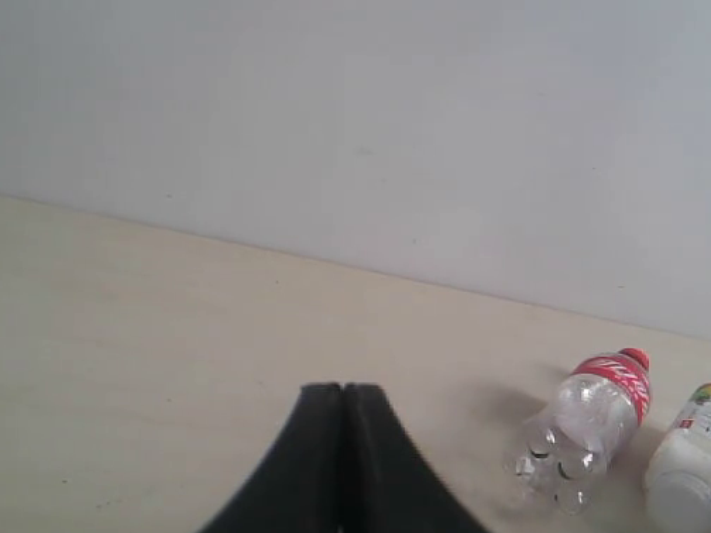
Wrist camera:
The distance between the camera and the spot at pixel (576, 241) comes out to 743 mm.
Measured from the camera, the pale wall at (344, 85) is 638 mm away.
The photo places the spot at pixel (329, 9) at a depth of 604 mm.
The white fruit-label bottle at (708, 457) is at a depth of 480 mm.
